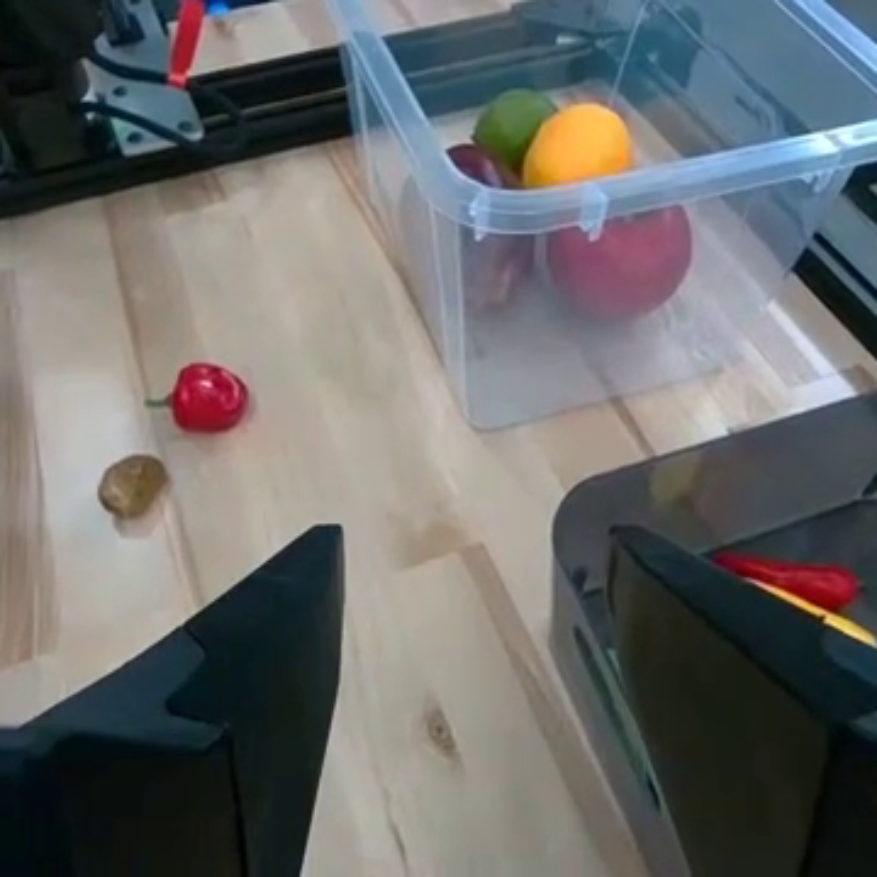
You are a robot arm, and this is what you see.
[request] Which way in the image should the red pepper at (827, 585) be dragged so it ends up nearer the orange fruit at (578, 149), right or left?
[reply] left
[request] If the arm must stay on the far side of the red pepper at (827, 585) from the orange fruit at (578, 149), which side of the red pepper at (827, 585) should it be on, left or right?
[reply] right
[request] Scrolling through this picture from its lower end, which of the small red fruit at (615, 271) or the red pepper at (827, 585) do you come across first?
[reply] the red pepper
